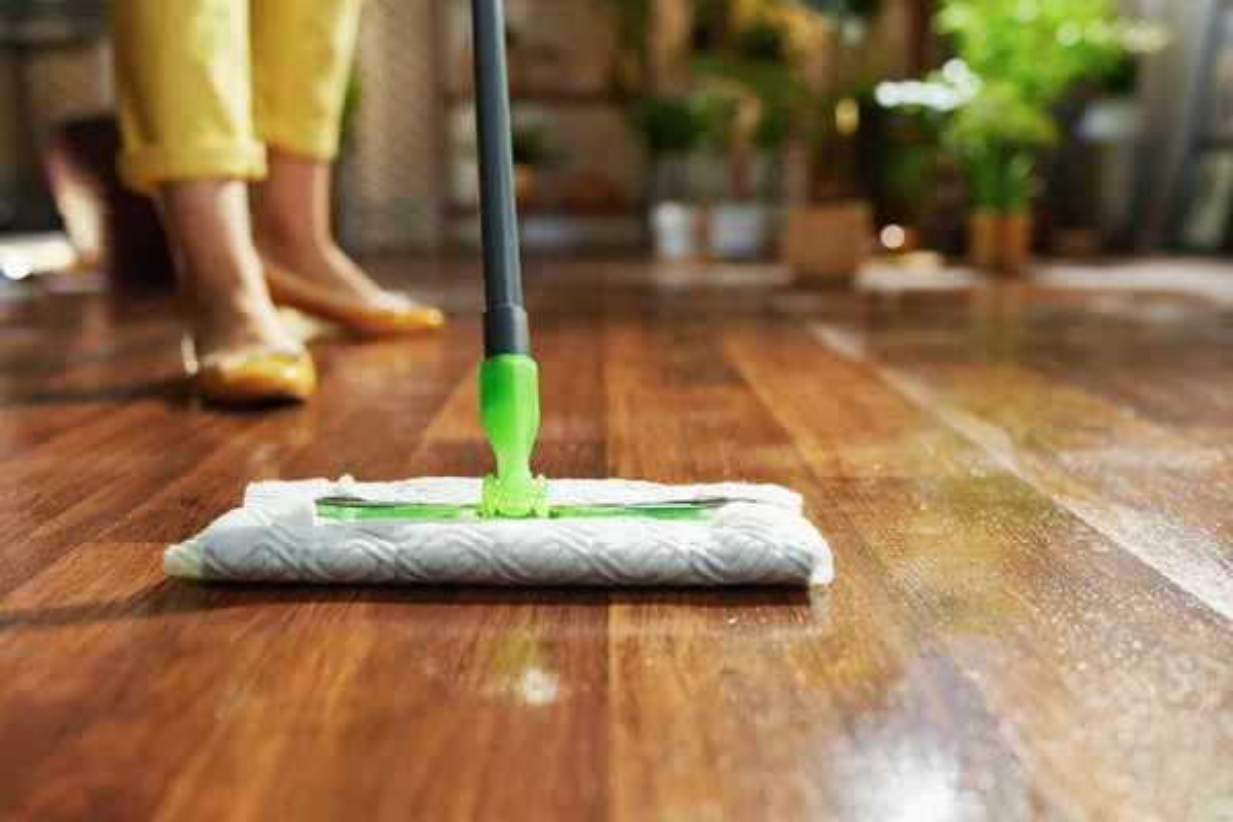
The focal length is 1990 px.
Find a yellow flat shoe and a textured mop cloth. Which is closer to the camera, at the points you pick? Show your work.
Yellow flat shoe: pixel (352, 311), depth ≈ 172.8 cm
Textured mop cloth: pixel (508, 545), depth ≈ 91.8 cm
Comparison: 91.8 < 172.8
Closer to the camera: textured mop cloth
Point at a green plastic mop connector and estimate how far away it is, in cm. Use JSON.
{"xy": [510, 436], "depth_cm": 94.3}
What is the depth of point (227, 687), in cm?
85.1
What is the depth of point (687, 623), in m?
0.90
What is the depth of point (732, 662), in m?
0.87
